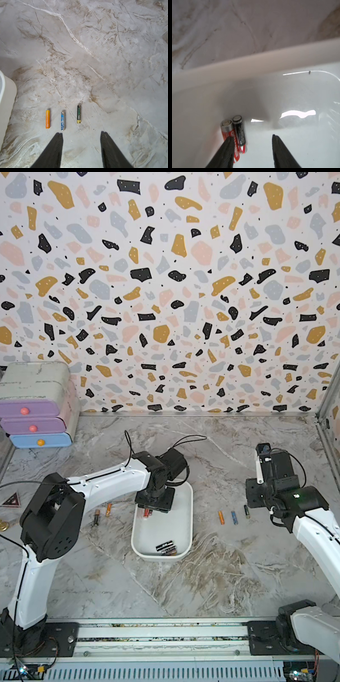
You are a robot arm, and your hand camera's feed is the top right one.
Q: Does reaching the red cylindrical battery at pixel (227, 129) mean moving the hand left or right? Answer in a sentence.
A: Measured against the claw, the red cylindrical battery at pixel (227, 129) lies left.
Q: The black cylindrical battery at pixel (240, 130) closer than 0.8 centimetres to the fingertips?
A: no
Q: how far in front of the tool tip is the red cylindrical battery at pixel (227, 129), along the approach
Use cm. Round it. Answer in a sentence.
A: Counting only the direction the gripper points, the red cylindrical battery at pixel (227, 129) is ahead of the jaw tips by 1 centimetre.
